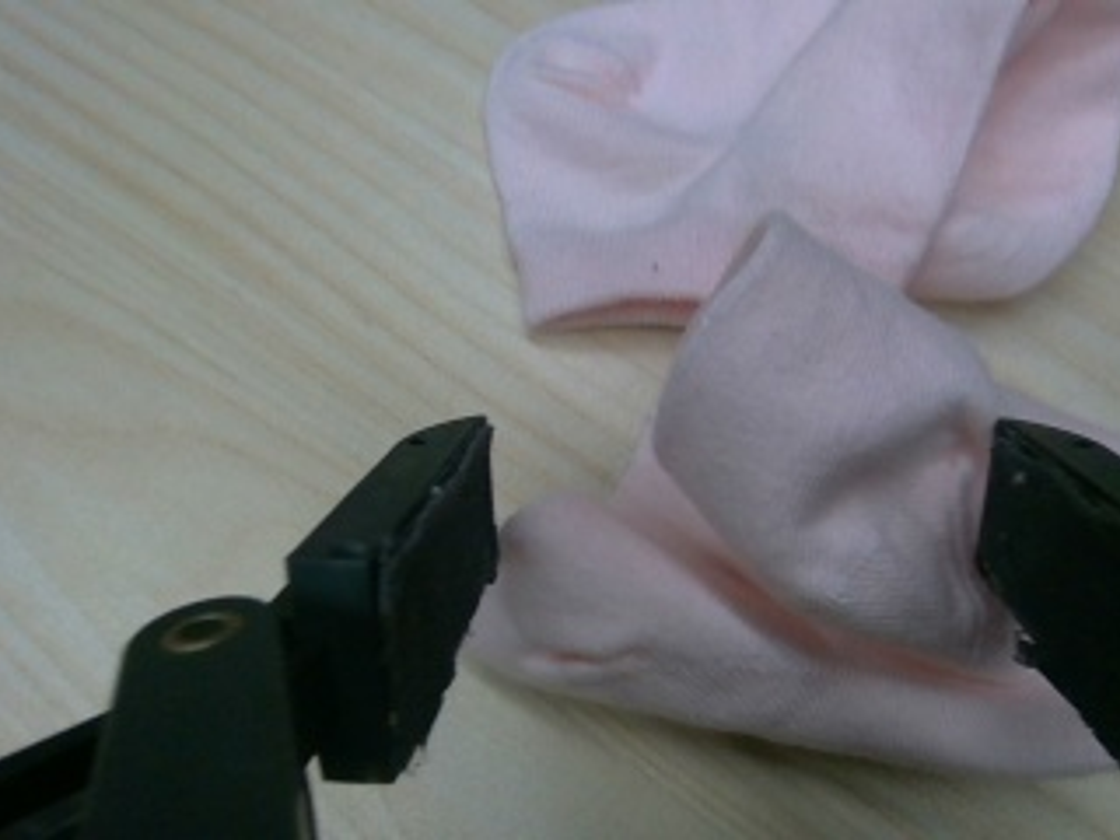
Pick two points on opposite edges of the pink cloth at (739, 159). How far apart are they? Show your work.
Actual span ~ 12.9 cm
Endpoints: (496, 167), (1118, 148)
Span in the image = sqrt((1118 - 496)**2 + (167 - 148)**2) = 622 px
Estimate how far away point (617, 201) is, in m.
0.158
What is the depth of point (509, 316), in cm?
15.0
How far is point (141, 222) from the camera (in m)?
0.157
